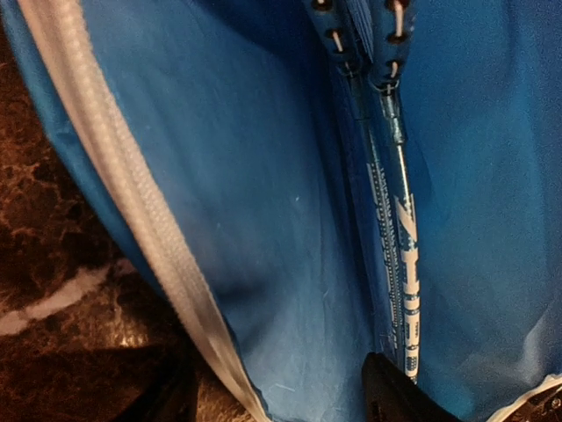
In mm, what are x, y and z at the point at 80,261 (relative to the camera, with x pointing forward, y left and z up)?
(70, 53, -13)

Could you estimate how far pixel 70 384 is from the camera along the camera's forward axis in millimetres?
63

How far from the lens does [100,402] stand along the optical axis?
0.226 ft

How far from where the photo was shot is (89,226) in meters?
0.072

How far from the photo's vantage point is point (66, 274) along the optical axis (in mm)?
66

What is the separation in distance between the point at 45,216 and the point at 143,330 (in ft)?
0.149

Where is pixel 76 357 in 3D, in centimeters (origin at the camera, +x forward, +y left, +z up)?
(6.6, 5.5, -4.1)

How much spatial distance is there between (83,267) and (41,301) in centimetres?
1.6

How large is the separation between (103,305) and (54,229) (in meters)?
0.026

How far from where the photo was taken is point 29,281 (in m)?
0.058

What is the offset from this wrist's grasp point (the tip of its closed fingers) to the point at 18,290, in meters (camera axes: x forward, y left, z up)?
(-0.037, 0.067, 0.034)

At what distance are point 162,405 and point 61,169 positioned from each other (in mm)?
66

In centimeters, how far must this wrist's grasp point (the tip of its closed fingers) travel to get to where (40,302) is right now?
7.7

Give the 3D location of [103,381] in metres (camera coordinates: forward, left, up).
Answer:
(0.071, 0.051, -0.051)

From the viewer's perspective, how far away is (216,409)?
10.3cm

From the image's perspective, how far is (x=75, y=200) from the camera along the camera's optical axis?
6.9cm

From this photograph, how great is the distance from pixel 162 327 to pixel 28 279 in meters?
0.046

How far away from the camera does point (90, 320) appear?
71 mm

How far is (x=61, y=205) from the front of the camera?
6.6 centimetres
